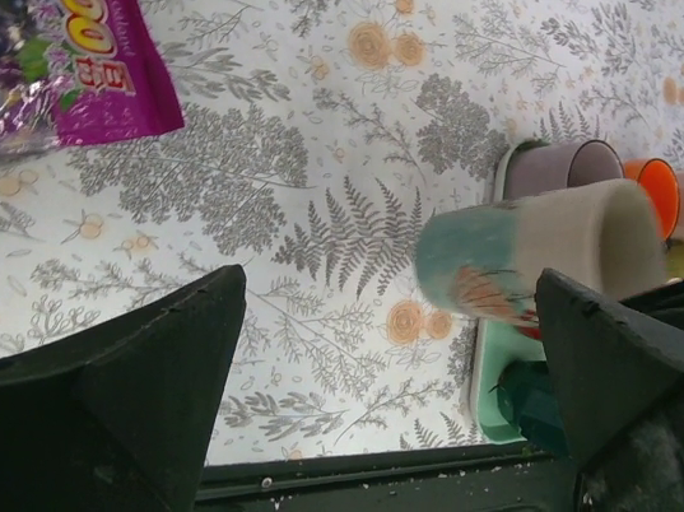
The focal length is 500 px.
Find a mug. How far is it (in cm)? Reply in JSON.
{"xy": [483, 256], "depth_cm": 30.0}
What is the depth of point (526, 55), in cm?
51.9
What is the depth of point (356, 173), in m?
0.41
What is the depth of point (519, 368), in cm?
49.8
